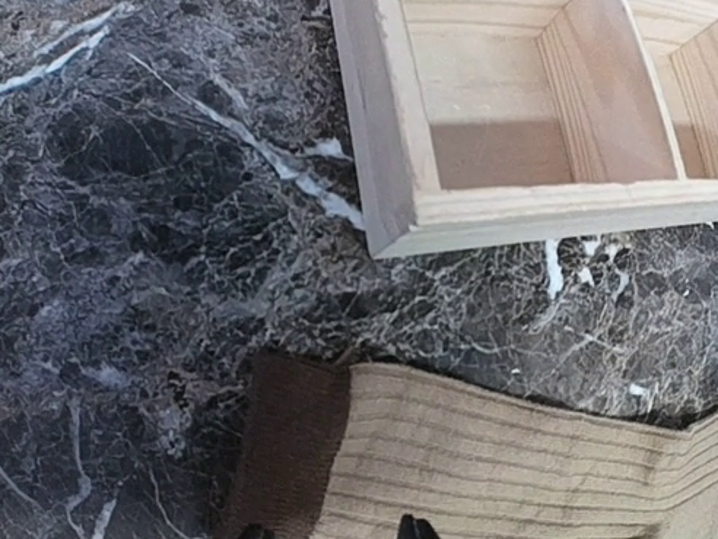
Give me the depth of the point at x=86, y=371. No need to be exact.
I'd say 5 inches.
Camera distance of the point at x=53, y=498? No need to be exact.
5 inches or so.
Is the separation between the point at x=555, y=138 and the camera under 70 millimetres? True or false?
false
